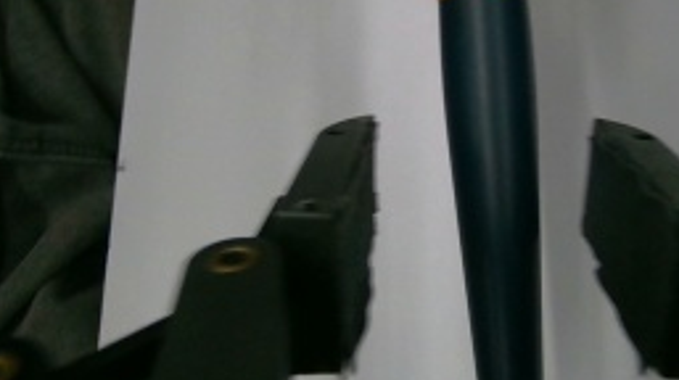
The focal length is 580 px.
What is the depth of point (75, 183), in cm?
29.5
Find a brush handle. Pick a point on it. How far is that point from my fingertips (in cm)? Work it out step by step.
Where the fingertips would meet: at (470, 152), depth ~ 11.2 cm
Brush handle: at (484, 19), depth ~ 10.1 cm
Ahead = object depth - fingertip depth = 10.1 - 11.2 = -1.1 cm
Right of the fingertips ~ 0.2 cm
Down from the fingertips ~ -2.4 cm
Straight-line distance = sqrt(ahead**2 + right**2 + down**2) = sqrt((-1.1)**2 + 0.2**2 + (-2.4)**2) = 2.6 cm
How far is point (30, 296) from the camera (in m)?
0.278
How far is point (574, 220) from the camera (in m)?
0.189
